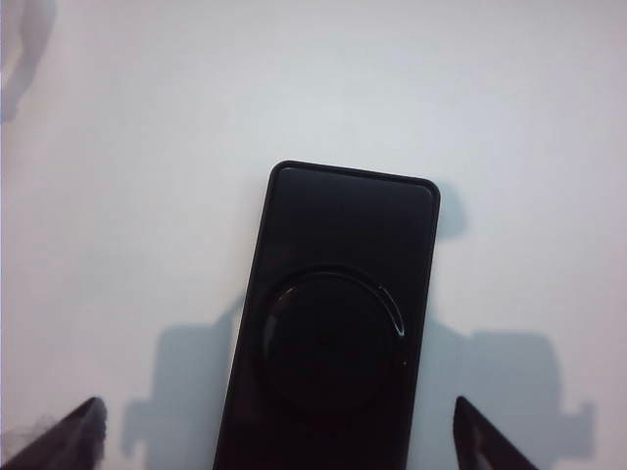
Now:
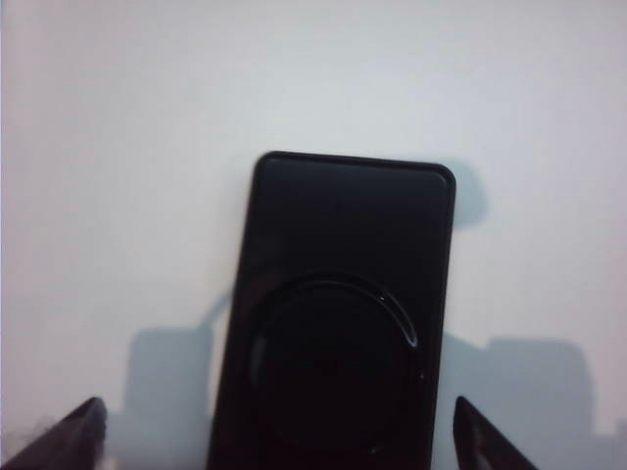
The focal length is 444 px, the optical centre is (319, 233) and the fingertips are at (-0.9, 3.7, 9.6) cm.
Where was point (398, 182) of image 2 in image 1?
[392, 193]
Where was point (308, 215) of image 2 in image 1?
[315, 217]
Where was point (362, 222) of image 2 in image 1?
[361, 225]
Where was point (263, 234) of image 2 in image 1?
[277, 231]
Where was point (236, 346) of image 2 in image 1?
[251, 328]
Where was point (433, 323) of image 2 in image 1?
[417, 314]
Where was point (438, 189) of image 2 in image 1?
[425, 200]
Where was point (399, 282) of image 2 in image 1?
[390, 277]
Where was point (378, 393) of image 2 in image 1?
[369, 370]
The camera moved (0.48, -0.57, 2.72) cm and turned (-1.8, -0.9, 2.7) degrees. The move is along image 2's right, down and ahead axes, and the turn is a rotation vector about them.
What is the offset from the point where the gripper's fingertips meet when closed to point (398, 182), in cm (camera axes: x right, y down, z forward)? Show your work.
Same point in image 1: (392, 193)
Lens distortion: small
Without the rotation = (392, 193) rotated by (1.8, 0.9, -2.7) degrees = (397, 175)
Parallax in y = 175 − 182 = -7 px, too small to triangulate
Estimated depth ≈ 14.8 cm
Right of the camera = (x − centre x) × depth ÷ focal length = (398 − 319) × 14.8 ÷ 444 = 2.6 cm
Down from the camera = (y − centre y) × depth ÷ focal length = (182 − 233) × 14.8 ÷ 444 = -1.7 cm
From the fingertips = (right, down, depth) − fingertips = (2.6, -1.7, 14.8) − (-0.9, 3.7, 9.6) = (3.5, -5.4, 5.2) cm
Between the fingers? no
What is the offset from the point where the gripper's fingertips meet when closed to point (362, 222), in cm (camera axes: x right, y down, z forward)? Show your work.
Same point in image 1: (361, 225)
Lens distortion: small
Without the rotation = (361, 225) rotated by (1.8, 0.9, -2.7) degrees = (367, 209)
Parallax in y = 209 − 222 = -13 px
Pixels from centre = 209 − 233 = -24 px
Depth = (focal length × move down − pixels from centre × move ahead) ÷ parallax = (444 × (-0.57) − (-24) × 2.72) ÷ (-13) = (-253.08 − (-65.28)) ÷ (-13) = -187.8 ÷ (-13) = 14.4 cm
Right of the camera = (x − centre x) × depth ÷ focal length = (362 − 319) × 14.4 ÷ 444 = 1.4 cm
Down from the camera = (y − centre y) × depth ÷ focal length = (222 − 233) × 14.4 ÷ 444 = -0.4 cm
From the fingertips = (right, down, depth) − fingertips = (1.4, -0.4, 14.4) − (-0.9, 3.7, 9.6) = (2.3, -4.1, 4.8) cm
Between the fingers? no
